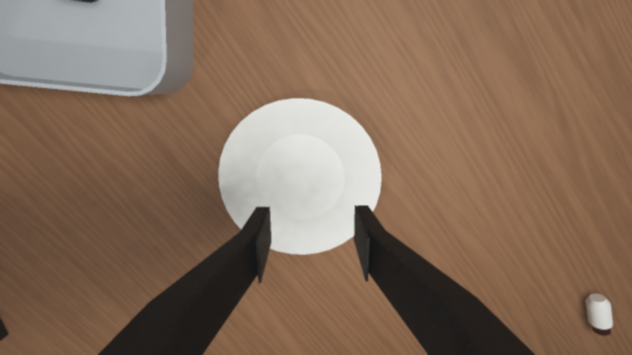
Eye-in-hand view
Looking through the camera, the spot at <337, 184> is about 13.1 inches away.
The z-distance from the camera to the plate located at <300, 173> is 13.0 inches.
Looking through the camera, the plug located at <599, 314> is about 14.0 inches away.
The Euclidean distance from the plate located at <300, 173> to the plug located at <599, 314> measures 14.4 inches.
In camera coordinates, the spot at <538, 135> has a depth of 12.7 inches.
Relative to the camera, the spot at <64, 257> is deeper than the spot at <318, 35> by 2.6 inches.
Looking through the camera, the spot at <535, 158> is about 12.9 inches away.
